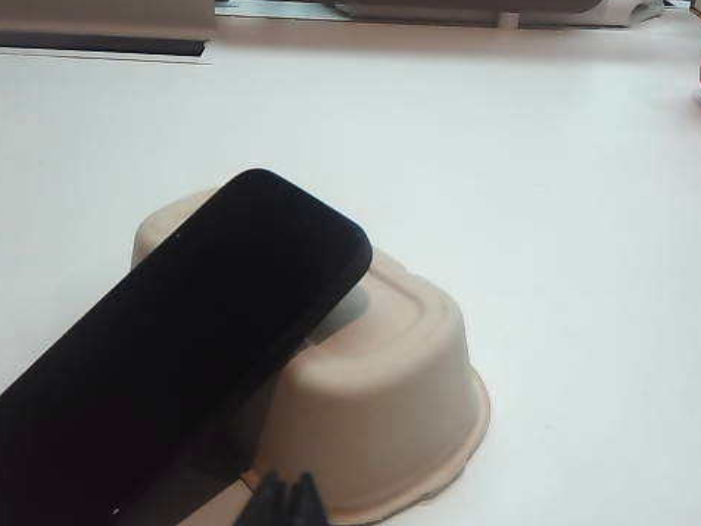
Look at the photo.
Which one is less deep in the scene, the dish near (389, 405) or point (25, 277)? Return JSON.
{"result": "dish near (389, 405)"}

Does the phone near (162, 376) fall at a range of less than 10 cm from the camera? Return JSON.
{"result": false}

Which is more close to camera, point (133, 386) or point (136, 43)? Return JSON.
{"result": "point (133, 386)"}

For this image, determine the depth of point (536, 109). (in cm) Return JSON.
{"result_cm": 56.8}

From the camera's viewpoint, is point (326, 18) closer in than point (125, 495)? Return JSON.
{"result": false}

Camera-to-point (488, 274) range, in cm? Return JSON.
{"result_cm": 37.1}

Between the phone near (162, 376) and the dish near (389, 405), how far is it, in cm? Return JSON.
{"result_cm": 8.0}

